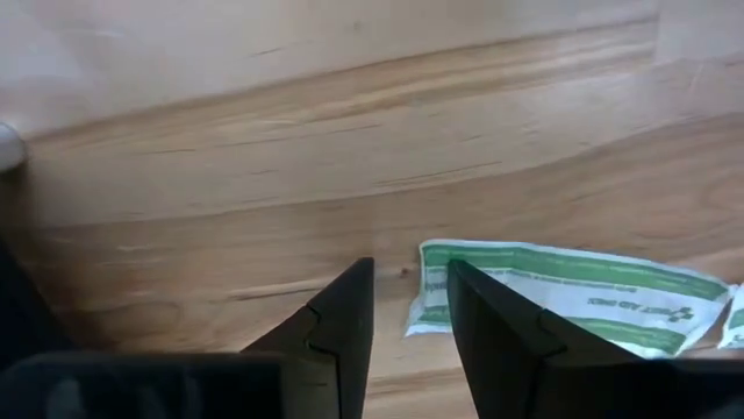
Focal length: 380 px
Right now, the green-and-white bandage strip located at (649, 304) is 73mm from the gripper tips.
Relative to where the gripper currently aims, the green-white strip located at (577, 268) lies 47mm to the right and 4mm up.
